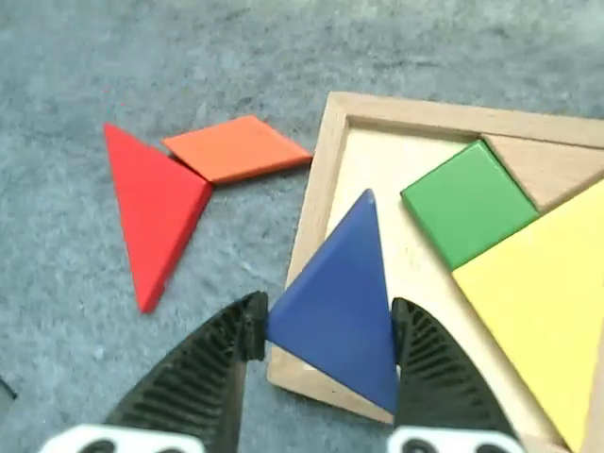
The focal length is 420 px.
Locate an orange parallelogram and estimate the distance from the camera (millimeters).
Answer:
(235, 148), 190 millimeters

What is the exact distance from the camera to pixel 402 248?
6.59 inches

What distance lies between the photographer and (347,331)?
113 mm

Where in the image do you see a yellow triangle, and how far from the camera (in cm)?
[538,302], 14.5 cm

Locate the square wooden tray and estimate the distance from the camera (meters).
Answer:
[317,197], 0.178 meters

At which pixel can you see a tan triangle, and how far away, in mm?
(551, 165), 150 mm

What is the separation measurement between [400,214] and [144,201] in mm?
119

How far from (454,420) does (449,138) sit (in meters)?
0.115

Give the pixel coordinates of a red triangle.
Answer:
(156, 212)

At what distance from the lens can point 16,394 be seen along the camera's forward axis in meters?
0.225

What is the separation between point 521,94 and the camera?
164mm

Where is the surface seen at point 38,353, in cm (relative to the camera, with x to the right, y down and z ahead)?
(-14.4, 6.6, 22.3)

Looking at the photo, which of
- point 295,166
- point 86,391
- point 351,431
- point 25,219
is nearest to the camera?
point 351,431

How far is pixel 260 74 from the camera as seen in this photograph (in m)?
0.199

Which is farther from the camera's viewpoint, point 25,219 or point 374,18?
point 25,219

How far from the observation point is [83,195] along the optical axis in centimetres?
22.5

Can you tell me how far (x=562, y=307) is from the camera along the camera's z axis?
14.3 cm

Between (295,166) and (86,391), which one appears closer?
(295,166)

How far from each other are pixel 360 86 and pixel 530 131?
0.070 m

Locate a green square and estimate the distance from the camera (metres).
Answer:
[468, 199], 0.157 metres

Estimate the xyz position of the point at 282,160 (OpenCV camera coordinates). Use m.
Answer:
(-0.013, -0.028, 0.182)

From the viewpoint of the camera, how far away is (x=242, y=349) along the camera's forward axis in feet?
0.340

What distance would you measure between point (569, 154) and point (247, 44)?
14.6cm
